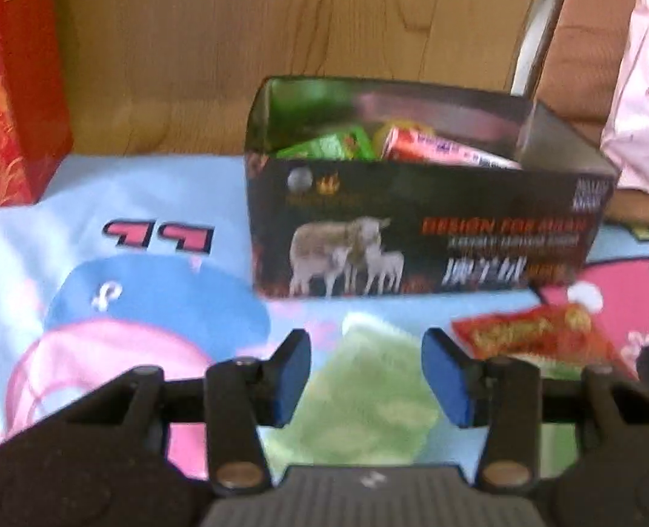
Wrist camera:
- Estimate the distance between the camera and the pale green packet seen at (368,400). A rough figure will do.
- Relative to the camera, the pale green packet seen at (368,400) sits at a depth of 18 cm.
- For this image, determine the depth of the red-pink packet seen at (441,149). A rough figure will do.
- The camera's distance to the red-pink packet seen at (441,149) comes out to 27 cm.
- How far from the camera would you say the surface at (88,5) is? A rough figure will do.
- The range from the camera to the surface at (88,5) is 29 cm.
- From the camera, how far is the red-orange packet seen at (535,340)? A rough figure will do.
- The red-orange packet seen at (535,340) has a depth from the camera of 21 cm.
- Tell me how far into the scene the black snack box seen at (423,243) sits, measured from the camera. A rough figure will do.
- The distance from the camera to the black snack box seen at (423,243) is 22 cm.
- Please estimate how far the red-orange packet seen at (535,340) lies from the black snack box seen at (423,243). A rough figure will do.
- The red-orange packet seen at (535,340) and the black snack box seen at (423,243) are 8 cm apart.
